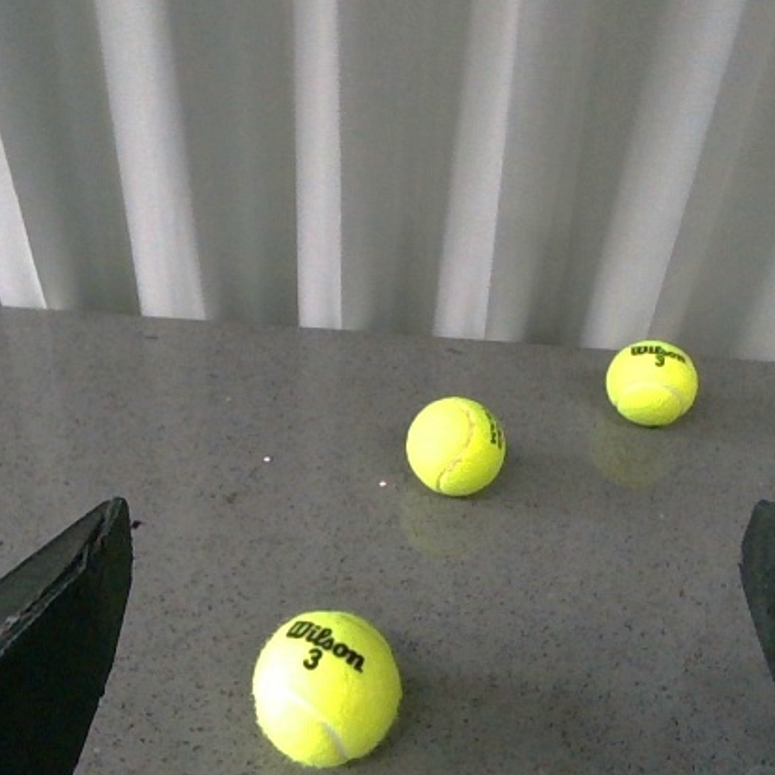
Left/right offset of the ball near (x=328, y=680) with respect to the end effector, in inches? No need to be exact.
About 1 in to the left, I think.
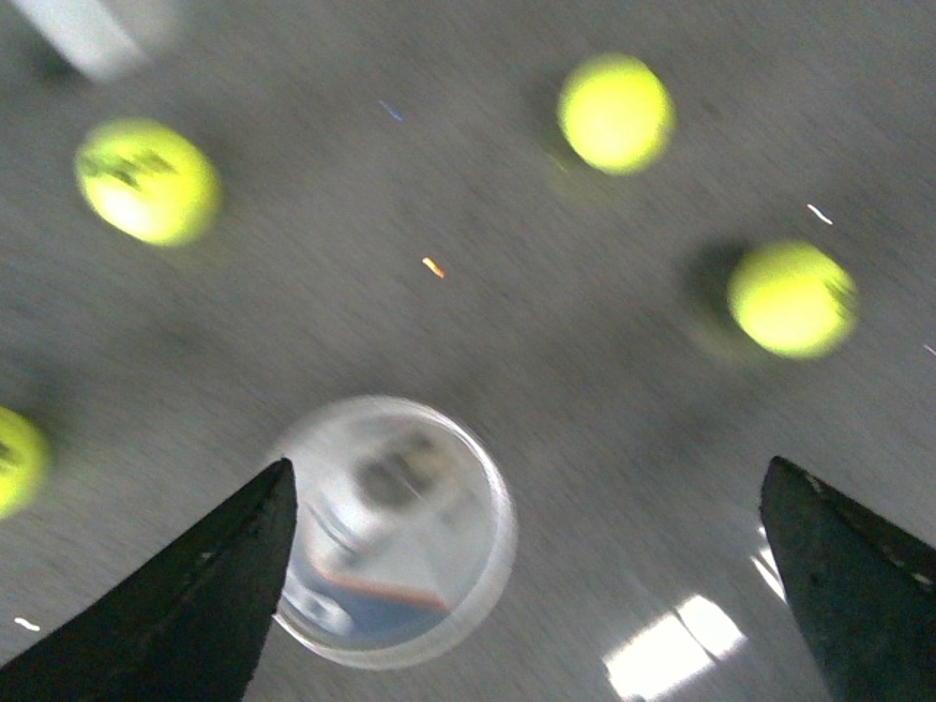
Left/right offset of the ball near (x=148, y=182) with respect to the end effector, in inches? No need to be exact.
About 8 in to the left, I think.
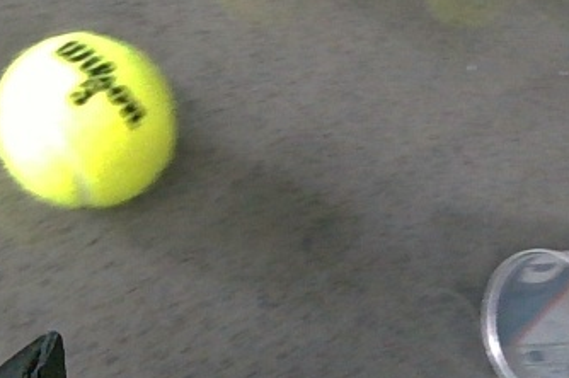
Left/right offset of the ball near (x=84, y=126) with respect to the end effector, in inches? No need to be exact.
About 3 in to the left, I think.
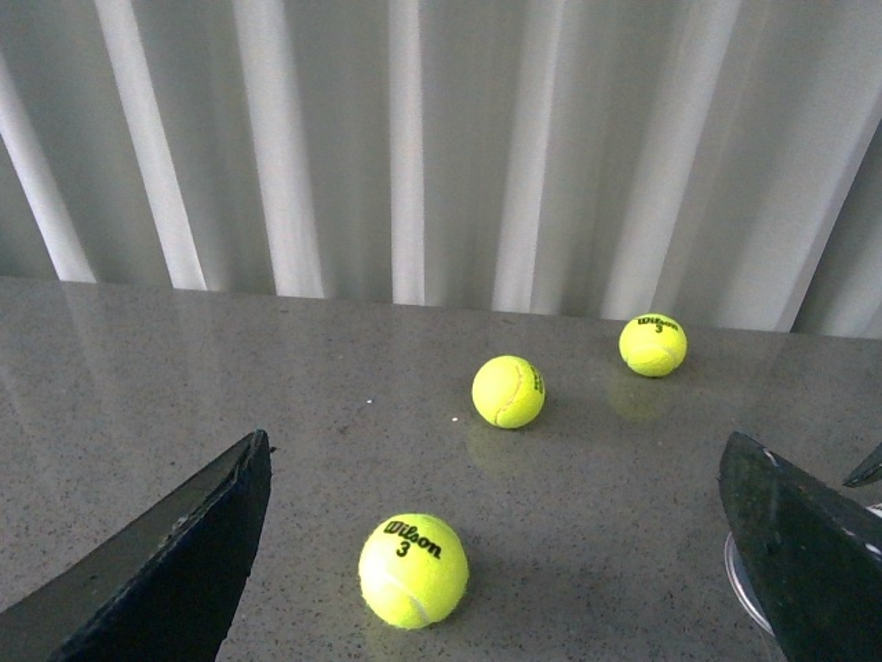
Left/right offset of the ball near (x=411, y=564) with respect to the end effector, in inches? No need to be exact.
About 1 in to the left, I think.
